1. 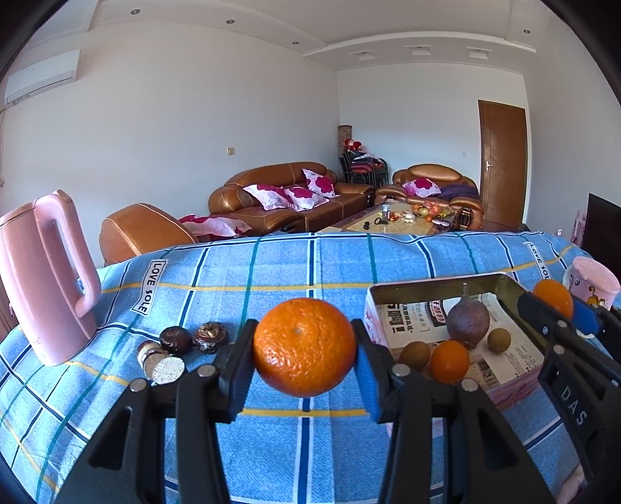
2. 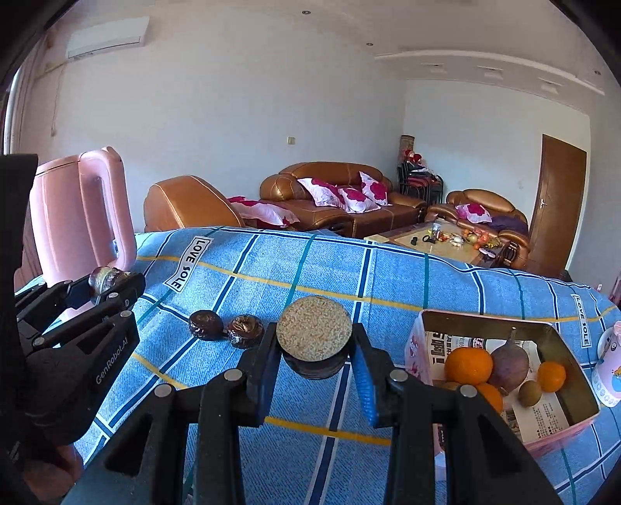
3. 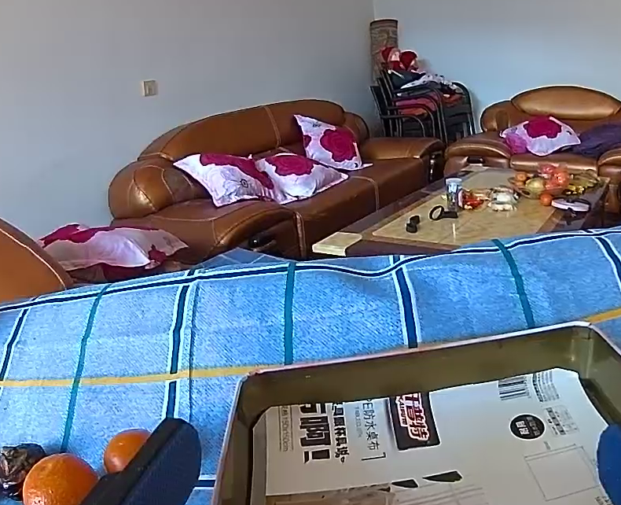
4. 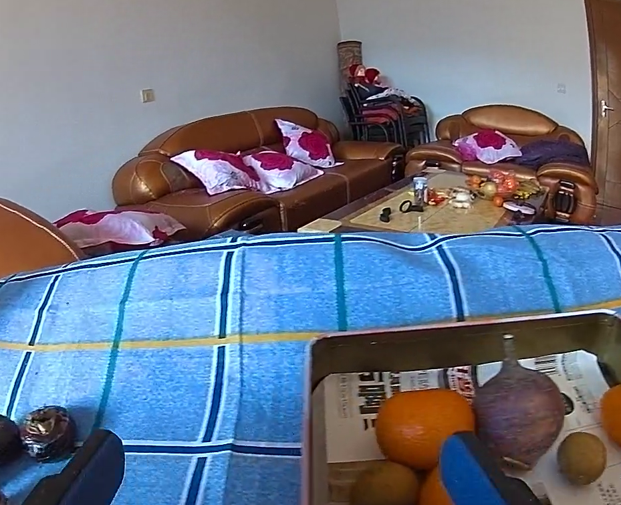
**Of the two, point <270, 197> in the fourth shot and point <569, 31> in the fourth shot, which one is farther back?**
point <569, 31> in the fourth shot

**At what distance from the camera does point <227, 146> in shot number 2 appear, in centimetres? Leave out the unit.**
199.5

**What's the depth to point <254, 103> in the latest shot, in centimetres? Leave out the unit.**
322.6

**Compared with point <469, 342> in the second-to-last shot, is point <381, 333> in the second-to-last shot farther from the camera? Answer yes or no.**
Yes

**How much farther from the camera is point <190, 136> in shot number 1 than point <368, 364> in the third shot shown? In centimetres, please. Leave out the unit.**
171.3

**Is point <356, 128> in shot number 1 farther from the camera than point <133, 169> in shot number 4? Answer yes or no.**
Yes

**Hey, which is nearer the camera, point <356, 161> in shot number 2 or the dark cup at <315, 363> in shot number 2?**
dark cup at <315, 363> in shot number 2

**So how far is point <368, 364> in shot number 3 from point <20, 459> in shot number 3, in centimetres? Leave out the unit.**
22.5

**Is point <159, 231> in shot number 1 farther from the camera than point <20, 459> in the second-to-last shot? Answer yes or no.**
Yes

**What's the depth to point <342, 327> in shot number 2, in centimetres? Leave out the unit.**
10.1

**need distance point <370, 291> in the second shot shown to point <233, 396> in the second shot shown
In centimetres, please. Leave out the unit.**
22.4

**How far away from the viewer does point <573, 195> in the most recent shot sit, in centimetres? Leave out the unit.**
254.3

